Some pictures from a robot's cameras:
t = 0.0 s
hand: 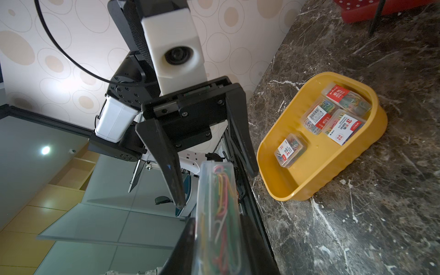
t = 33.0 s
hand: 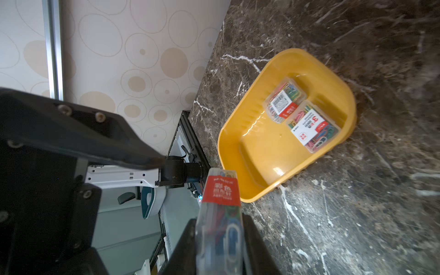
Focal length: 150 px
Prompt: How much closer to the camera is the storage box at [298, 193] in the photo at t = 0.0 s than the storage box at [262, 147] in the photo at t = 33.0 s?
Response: 6 cm.

